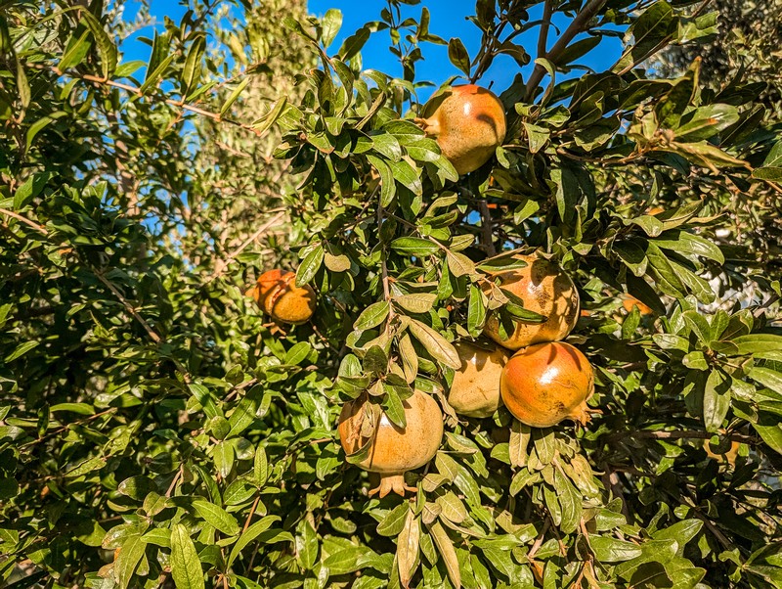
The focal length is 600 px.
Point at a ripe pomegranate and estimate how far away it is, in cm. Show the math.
Location: (393, 438)
Edges: (342, 444), (442, 433)
Size in the image = √((442 − 342)² + (444 − 433)²) = 101 px
Real size ≈ 7.8 cm
Distance = focal length × real size / size in the image = 600 × 7.8 / 101 = 46.3 cm
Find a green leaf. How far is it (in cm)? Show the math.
Location: (408, 548)
Edges: (404, 586), (412, 510)
Size in the image = √((412 − 404)² + (586 − 510)²) = 76 px
Real size ≈ 6.2 cm
Distance = focal length × real size / size in the image = 600 × 6.2 / 76 = 48.9 cm
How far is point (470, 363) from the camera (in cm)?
54.3
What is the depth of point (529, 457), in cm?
54.2
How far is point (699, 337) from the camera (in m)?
0.46
